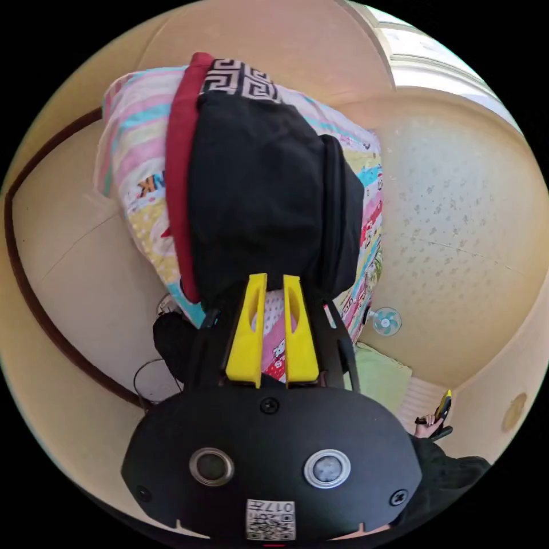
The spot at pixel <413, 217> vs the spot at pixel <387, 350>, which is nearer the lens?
Comparing how far the spot at pixel <413, 217> and the spot at pixel <387, 350> are from the camera, the nearer is the spot at pixel <413, 217>.

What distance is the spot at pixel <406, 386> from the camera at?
The spot at pixel <406, 386> lies at roughly 5.2 ft from the camera.

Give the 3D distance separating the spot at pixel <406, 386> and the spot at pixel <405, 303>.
The segment joining the spot at pixel <406, 386> and the spot at pixel <405, 303> has a length of 4.5 ft.

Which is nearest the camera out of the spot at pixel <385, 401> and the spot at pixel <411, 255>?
Comparing the spot at pixel <385, 401> and the spot at pixel <411, 255>, the smaller distance from the camera belongs to the spot at pixel <411, 255>.

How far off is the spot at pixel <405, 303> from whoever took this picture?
The spot at pixel <405, 303> has a depth from the camera of 4.8 ft.

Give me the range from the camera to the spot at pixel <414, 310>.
As far as I can tell, the spot at pixel <414, 310> is 4.6 ft from the camera.

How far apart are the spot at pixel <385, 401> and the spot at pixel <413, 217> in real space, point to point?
In the real scene, the spot at pixel <385, 401> and the spot at pixel <413, 217> are separated by 7.6 ft, point to point.

